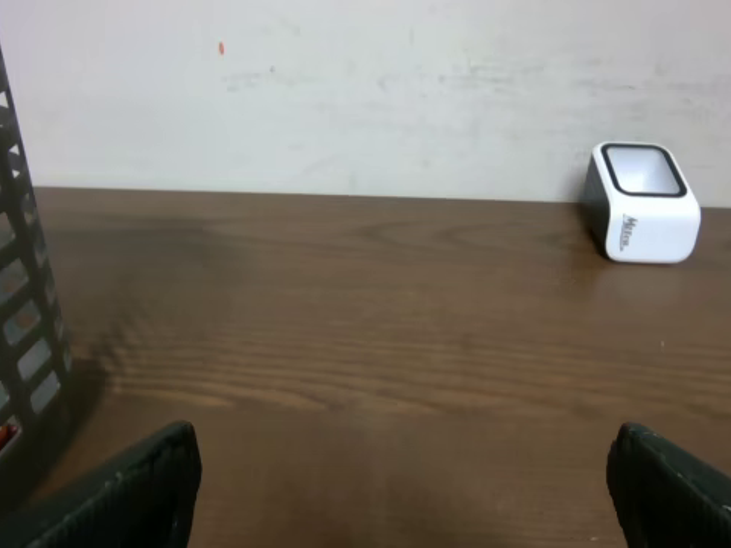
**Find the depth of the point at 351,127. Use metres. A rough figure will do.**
0.58 metres

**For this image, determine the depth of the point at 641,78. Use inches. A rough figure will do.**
20 inches

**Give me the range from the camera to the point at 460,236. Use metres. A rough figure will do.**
0.52 metres

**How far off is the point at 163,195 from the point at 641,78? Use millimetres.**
570 millimetres

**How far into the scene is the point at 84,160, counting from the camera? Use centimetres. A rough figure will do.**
63 centimetres

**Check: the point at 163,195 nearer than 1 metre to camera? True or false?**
True

